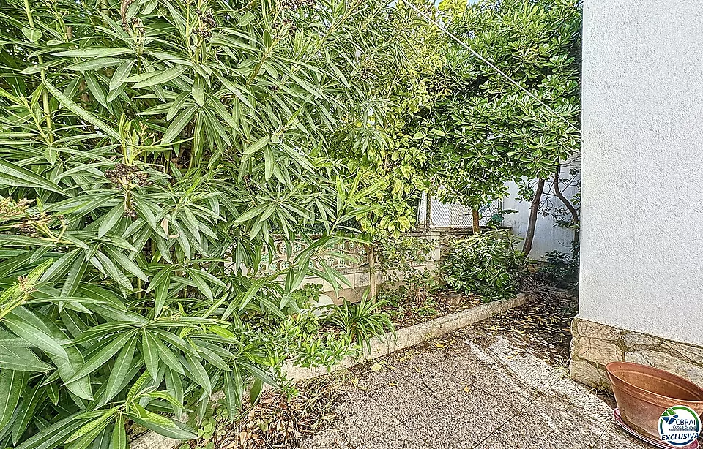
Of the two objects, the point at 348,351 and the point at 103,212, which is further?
the point at 348,351

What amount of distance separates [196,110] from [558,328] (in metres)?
3.86

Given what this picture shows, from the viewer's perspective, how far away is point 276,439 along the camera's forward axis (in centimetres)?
168

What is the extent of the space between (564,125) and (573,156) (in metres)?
1.03

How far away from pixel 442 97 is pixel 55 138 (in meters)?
3.28

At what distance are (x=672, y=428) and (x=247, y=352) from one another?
2.28 meters

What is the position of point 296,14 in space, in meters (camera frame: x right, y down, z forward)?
(-0.26, -1.01, 1.47)

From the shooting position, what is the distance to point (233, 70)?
113 centimetres

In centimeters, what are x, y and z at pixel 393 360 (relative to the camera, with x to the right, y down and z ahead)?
(35, 114, 257)

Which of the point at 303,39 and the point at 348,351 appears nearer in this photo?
the point at 303,39

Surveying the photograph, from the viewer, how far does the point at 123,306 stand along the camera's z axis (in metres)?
1.01

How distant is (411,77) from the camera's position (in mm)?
2697

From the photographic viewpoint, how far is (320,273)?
155 cm

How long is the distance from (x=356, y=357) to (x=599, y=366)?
1.76 meters

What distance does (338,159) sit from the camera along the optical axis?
92.6 inches

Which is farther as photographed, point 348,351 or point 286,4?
point 348,351

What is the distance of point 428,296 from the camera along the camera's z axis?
3.54 metres

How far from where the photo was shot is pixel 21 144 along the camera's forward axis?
91cm

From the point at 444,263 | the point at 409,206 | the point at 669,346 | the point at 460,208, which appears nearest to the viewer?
the point at 669,346

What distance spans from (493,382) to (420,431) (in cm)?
83

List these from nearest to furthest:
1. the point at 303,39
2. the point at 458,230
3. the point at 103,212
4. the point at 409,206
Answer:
the point at 103,212, the point at 303,39, the point at 409,206, the point at 458,230

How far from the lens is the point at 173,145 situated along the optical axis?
1320 mm

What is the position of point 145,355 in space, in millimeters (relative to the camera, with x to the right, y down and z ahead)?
(-619, 395, 921)
